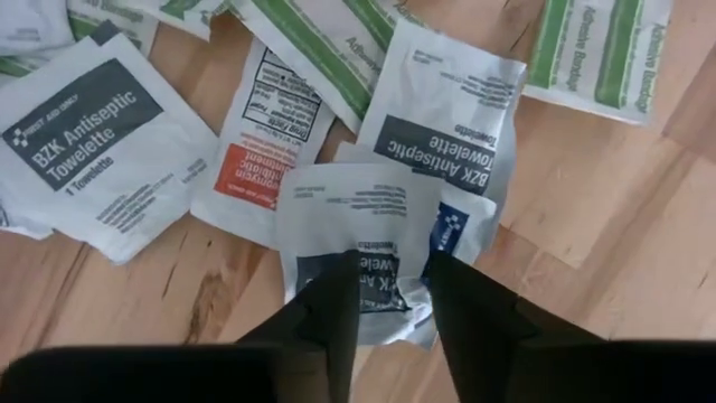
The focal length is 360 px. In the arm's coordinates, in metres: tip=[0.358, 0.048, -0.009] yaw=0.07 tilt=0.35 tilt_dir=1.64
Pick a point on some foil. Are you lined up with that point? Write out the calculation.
Foil: pixel (416, 305)
Where the gripper would land: (399, 263)
Gap right in the picture ≈ 0.004 m
Gap up in the picture ≈ -0.010 m
Picture right, in the arm's axes = (cos(yaw), sin(yaw)) = (cos(0.07), sin(0.07)) = (0.998, 0.070)
Picture up, in the arm's axes = (-sin(yaw), cos(yaw)) = (-0.070, 0.998)
Move = gap right × picture right + gap up × picture up = 0.004 × (0.998, 0.070) + (-0.010) × (-0.070, 0.998) = (0.005, -0.010) m
Goal = tip + move = (0.358, 0.048) + (0.005, -0.010) = (0.363, 0.038) m
Distance to move = √(0.005² + (-0.010)²) = 0.011 m
Lined up (within 0.02 m)? 0.011 < 0.02, so yes
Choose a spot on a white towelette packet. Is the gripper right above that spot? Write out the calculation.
White towelette packet: pixel (357, 211)
Where the gripper would land: (399, 263)
Gap right in the picture ≈ -0.013 m
Gap up in the picture ≈ 0.016 m
Picture right, in the arm's axes = (cos(yaw), sin(yaw)) = (cos(0.07), sin(0.07)) = (0.998, 0.070)
Picture up, in the arm's axes = (-sin(yaw), cos(yaw)) = (-0.070, 0.998)
Move = gap right × picture right + gap up × picture up = -0.013 × (0.998, 0.070) + 0.016 × (-0.070, 0.998) = (-0.014, 0.015) m
Goal = tip + move = (0.358, 0.048) + (-0.014, 0.015) = (0.344, 0.063) m
Distance to move = √((-0.014)² + 0.015²) = 0.021 m
Lined up (within 0.02 m)? 0.021 ≥ 0.02, so no
